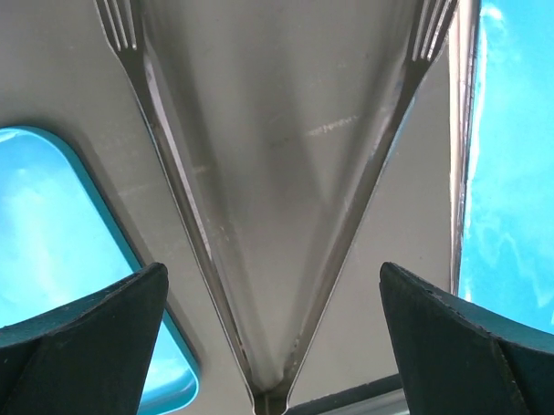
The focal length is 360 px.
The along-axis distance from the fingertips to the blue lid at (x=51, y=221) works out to 4 cm.
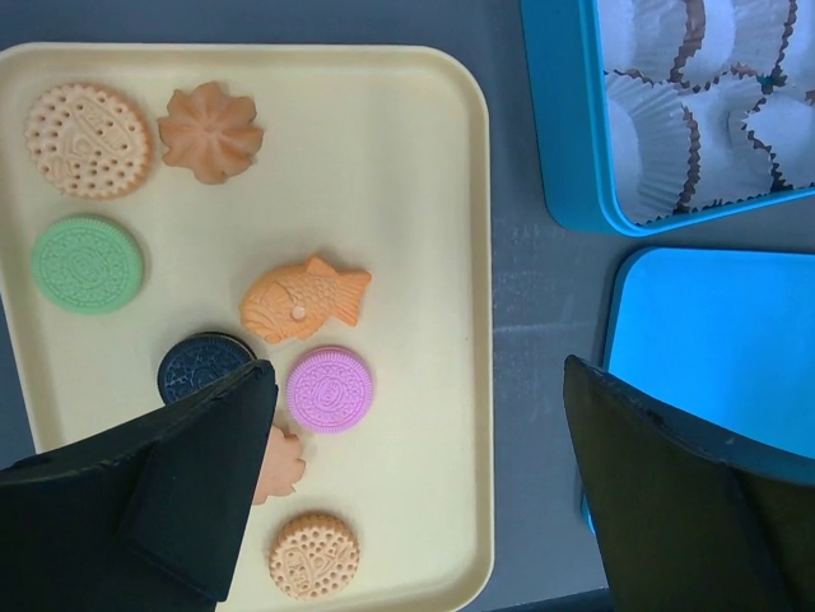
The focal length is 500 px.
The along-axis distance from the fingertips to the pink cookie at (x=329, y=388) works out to 5 cm.
